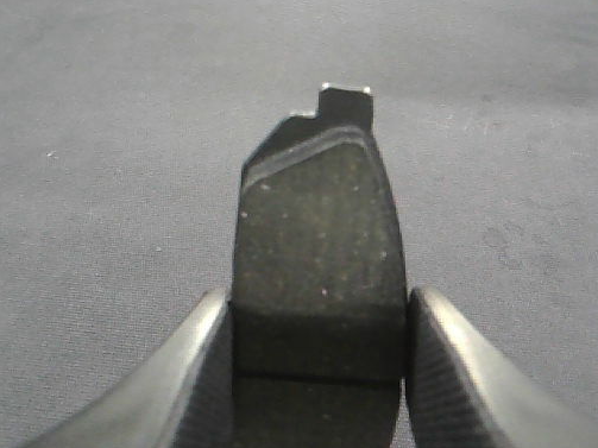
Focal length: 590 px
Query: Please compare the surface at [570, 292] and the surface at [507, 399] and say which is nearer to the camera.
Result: The surface at [507, 399].
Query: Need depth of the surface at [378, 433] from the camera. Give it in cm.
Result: 12.1 centimetres.
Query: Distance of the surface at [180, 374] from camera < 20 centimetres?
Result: Yes.
